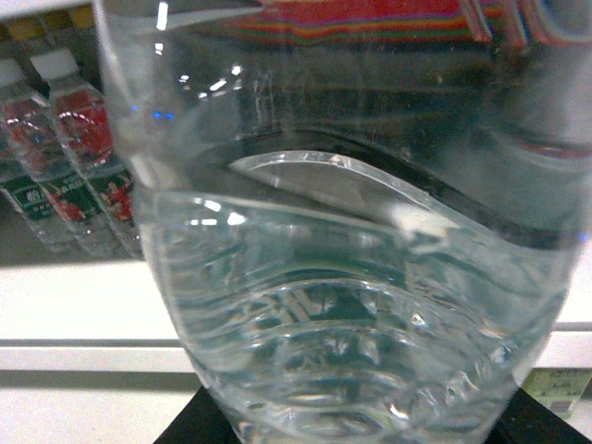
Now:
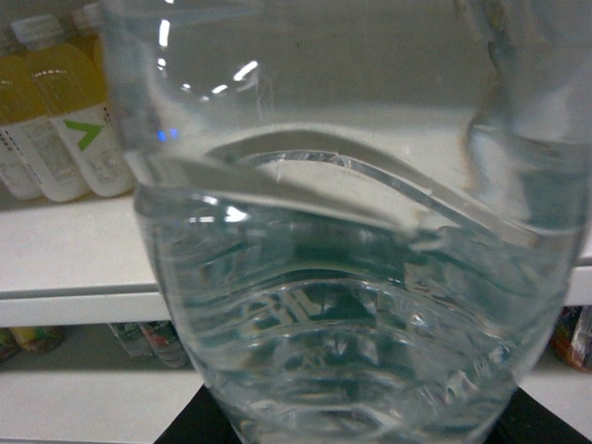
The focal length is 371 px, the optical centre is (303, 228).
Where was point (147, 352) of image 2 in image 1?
[66, 242]
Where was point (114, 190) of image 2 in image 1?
out of view
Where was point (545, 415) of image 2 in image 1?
on the gripper
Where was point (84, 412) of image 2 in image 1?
out of view
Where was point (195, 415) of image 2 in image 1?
on the gripper
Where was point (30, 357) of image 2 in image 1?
out of view
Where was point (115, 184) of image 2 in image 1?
out of view
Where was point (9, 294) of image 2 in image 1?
out of view
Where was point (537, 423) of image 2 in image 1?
on the gripper
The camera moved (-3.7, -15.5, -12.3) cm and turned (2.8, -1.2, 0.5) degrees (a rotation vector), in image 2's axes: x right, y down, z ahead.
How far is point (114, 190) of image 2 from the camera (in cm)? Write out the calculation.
In image 1: out of view, so can't triangulate
Depth ≈ 42.0 cm
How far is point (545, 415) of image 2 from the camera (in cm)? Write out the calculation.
In image 1: it moves with the camera, so can't triangulate
Depth ≈ 6.5 cm
